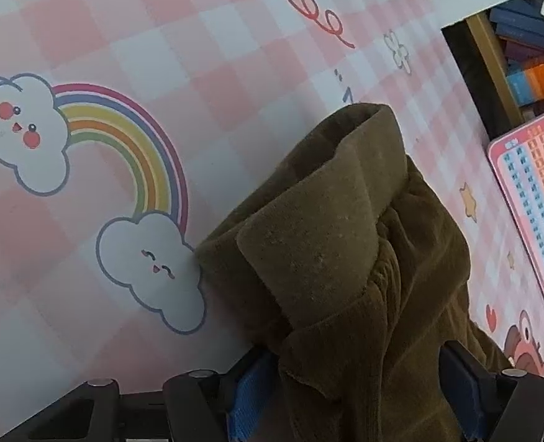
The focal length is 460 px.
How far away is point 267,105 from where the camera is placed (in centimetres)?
20.8

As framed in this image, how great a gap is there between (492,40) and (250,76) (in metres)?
0.399

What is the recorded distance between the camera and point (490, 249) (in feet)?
1.257

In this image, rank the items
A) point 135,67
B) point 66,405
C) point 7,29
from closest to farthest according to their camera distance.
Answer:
1. point 66,405
2. point 7,29
3. point 135,67

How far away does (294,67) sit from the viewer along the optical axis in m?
0.231

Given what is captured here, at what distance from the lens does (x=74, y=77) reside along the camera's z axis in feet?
0.456

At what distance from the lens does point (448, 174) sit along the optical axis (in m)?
0.350

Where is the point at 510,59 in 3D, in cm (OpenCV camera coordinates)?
(28.5, -20.5, 49.4)

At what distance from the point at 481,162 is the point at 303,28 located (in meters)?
0.270

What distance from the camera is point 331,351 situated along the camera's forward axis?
13.1 centimetres

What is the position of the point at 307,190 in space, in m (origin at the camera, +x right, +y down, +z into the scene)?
(0.010, -0.008, 0.127)

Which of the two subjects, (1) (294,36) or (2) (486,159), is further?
(2) (486,159)

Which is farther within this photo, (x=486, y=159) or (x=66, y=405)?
(x=486, y=159)

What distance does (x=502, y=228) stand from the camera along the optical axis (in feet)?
1.409

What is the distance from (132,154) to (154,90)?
2.9 centimetres

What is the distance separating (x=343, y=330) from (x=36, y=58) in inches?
5.06

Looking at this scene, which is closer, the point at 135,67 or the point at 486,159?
the point at 135,67

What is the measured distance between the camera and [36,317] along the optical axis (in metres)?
0.114

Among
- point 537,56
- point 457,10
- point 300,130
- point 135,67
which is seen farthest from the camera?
point 537,56

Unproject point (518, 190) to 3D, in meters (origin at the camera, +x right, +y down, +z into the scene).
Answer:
(0.266, -0.035, 0.454)

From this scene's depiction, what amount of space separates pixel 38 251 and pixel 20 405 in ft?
0.138

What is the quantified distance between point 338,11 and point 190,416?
0.273 meters

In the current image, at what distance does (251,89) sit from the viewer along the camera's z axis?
0.202 metres
